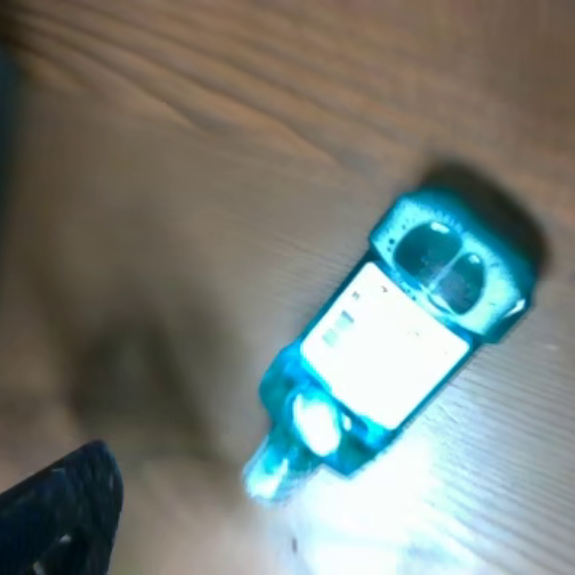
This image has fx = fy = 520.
Is advancing the gripper 3 inches enough to take its fingertips past the teal mouthwash bottle @ (428, 301)? Yes or no?
=> No
Looking through the camera, how would the white label @ (382, 352) have to move, left/right, up/down and forward/back, to end up at the teal mouthwash bottle @ (428, 301)? Give it in inches.
=> 0.8 inches right, 0.9 inches up, 0.3 inches back
